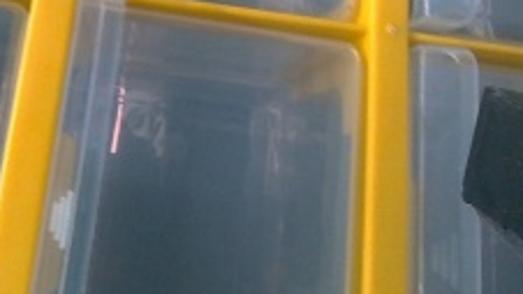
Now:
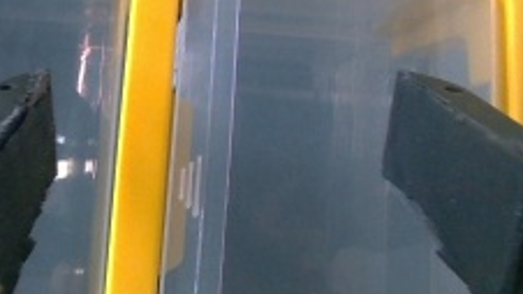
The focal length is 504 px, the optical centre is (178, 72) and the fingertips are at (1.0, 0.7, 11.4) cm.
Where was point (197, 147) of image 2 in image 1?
[70, 183]
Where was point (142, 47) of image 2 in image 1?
[31, 86]
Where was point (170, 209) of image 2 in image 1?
[41, 241]
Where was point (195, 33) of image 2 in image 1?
[77, 77]
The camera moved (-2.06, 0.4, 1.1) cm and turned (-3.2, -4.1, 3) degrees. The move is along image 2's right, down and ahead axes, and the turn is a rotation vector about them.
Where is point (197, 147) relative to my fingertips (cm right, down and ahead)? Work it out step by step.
Same point in image 1: (70, 183)
Lens distortion: small
Corrected for the turn = (70, 183) rotated by (3.2, 4.1, -3) degrees = (113, 157)
Disparity in x = 113 - 197 = -84 px
Pixels from centre = 113 - 178 = -65 px
Depth = (focal length * move right - pixels from centre * move ahead) / disparity = (504 * (-2.06) - (-65) * 1.1) / (-84) = (-1038.24 - (-71.5)) / (-84) = -966.74 / (-84) = 11.5 cm
Right of the camera = (x - centre x) * depth / focal length = (197 - 178) * 11.5 / 504 = 0.4 cm
Down from the camera = (y - centre y) * depth / focal length = (147 - 72) * 11.5 / 504 = 1.7 cm
From the fingertips = (right, down, depth) - fingertips = (0.4, 1.7, 11.5) - (1.0, 0.7, 11.4) = (-0.6, 1.0, 0.1) cm
Between the fingers? yes
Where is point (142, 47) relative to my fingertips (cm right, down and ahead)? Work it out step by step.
Same point in image 1: (31, 86)
Lens distortion: small
Corrected for the turn = (31, 86) rotated by (3.2, 4.1, -3) degrees = (70, 64)
Disparity in x = 70 - 142 = -72 px
Pixels from centre = 70 - 178 = -108 px
Depth = (focal length * move right - pixels from centre * move ahead) / disparity = (504 * (-2.06) - (-108) * 1.1) / (-72) = (-1038.24 - (-118.8)) / (-72) = -919.44 / (-72) = 12.8 cm
Right of the camera = (x - centre x) * depth / focal length = (142 - 178) * 12.8 / 504 = -0.9 cm
Down from the camera = (y - centre y) * depth / focal length = (47 - 72) * 12.8 / 504 = -0.6 cm
From the fingertips = (right, down, depth) - fingertips = (-0.9, -0.6, 12.8) - (1.0, 0.7, 11.4) = (-1.9, -1.3, 1.4) cm
Between the fingers? no
